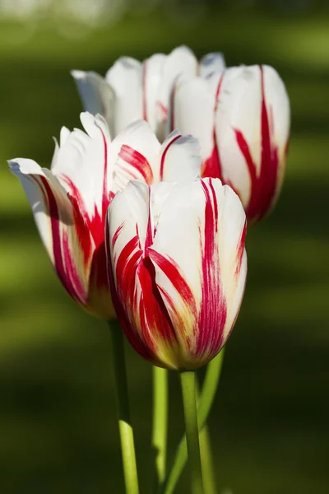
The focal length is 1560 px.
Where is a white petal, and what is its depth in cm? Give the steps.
Location: (192, 246)
Edge pixels: (199, 180), (206, 353)
Size in pixels = sqrt((206 - 199)**2 + (353 - 180)**2) = 173 px
Actual size ~ 5.8 cm
Depth = focal length * actual size / size in pixels = 1560 * 5.8 / 173 = 52.3 cm
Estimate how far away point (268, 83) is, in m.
0.644
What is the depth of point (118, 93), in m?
0.650
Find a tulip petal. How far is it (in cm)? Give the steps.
Location: (176, 267)
Edge pixels: (174, 184), (179, 368)
Size in pixels = sqrt((179 - 174)**2 + (368 - 184)**2) = 184 px
Actual size ~ 6.3 cm
Depth = focal length * actual size / size in pixels = 1560 * 6.3 / 184 = 53.4 cm
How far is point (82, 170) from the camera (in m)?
0.553
